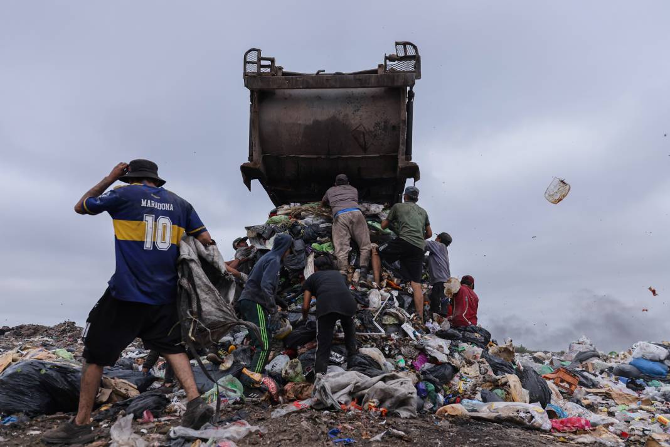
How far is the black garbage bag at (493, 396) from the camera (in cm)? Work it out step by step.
Edges: (482, 400), (503, 399)
Physical span ≈ 19.1 cm
Span in the image = sqrt((503 - 482)^2 + (400 - 399)^2) = 21 px
Focal length ≈ 450 px
Distance from the camera = focal length * physical span / span in the image = 450 * 19.1 / 21 = 409.3 cm
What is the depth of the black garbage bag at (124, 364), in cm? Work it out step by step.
Edges: (114, 364), (134, 367)
Physical span ≈ 22.1 cm
Span in the image = sqrt((134 - 114)^2 + (367 - 364)^2) = 20 px
Distance from the camera = focal length * physical span / span in the image = 450 * 22.1 / 20 = 497.2 cm
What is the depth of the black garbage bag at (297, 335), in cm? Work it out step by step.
Edges: (283, 344), (315, 326)
Physical span ≈ 35.8 cm
Span in the image = sqrt((315 - 283)^2 + (344 - 326)^2) = 37 px
Distance from the camera = focal length * physical span / span in the image = 450 * 35.8 / 37 = 435.4 cm
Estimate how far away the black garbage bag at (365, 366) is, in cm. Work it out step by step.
Edges: (346, 359), (384, 372)
Physical span ≈ 34.5 cm
Span in the image = sqrt((384 - 346)^2 + (372 - 359)^2) = 40 px
Distance from the camera = focal length * physical span / span in the image = 450 * 34.5 / 40 = 388.1 cm
